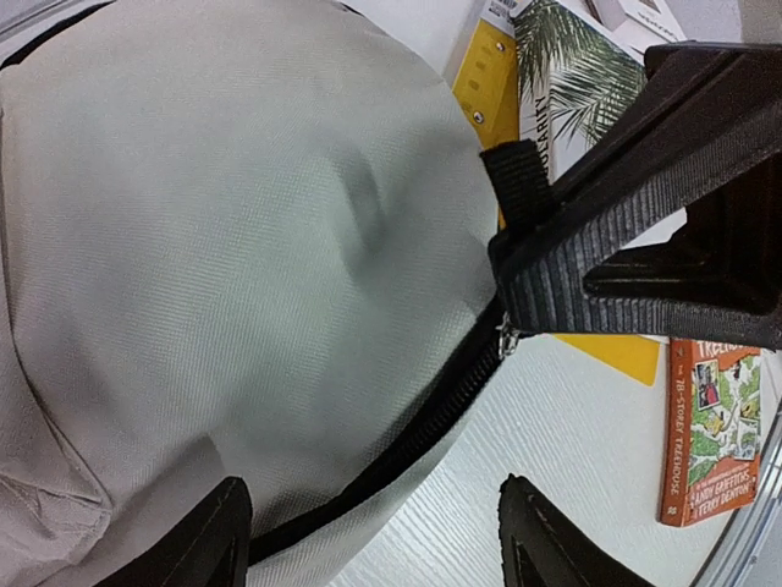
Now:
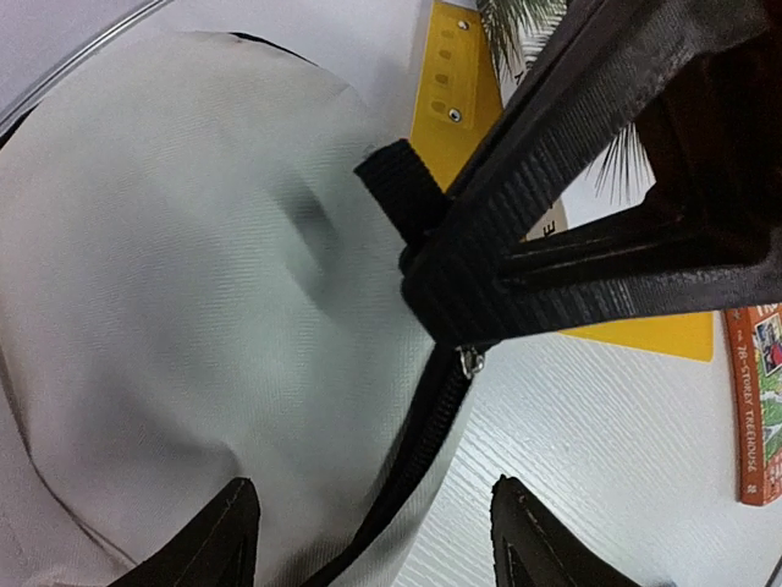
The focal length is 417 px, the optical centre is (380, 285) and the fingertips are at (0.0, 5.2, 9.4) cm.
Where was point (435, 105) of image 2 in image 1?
[464, 105]
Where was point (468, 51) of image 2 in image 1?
[500, 69]
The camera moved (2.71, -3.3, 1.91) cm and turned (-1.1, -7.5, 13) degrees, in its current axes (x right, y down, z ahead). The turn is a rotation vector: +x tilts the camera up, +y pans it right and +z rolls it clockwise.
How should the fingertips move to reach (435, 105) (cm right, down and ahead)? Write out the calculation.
In image 1: (464, 105)
Lens distortion: large, but it has little effect on this depth
Without the rotation = (464, 105) rotated by (1.1, 7.5, -13) degrees = (477, 69)
Shift in x = 477 - 435 = 42 px
Pixels from centre = 477 - 380 = 97 px
Depth = (focal length * move right - pixels from centre * move ahead) / shift = (417 * 2.71 - 97 * 1.91) / 42 = (1130.07 - 185.27) / 42 = 944.8 / 42 = 22.5 cm
Right of the camera ~ 3.2 cm
Down from the camera ~ -10.4 cm
Offset = (right, down, depth) - fingertips = (3.2, -10.4, 22.5) - (0.0, 5.2, 9.4) = (3.2, -15.6, 13.1) cm
Between the fingers? no
